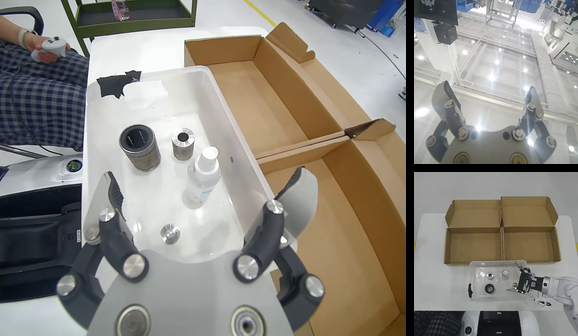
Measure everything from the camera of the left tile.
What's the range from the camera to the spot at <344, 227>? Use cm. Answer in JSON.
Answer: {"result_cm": 24.5}
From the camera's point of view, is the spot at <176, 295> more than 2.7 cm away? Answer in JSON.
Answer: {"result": true}
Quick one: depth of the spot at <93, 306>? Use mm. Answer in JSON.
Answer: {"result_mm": 57}
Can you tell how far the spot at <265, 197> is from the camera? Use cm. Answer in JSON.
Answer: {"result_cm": 17.1}
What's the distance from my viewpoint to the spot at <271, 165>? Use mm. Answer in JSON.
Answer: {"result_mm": 242}
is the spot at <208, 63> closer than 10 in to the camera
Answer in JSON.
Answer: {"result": false}
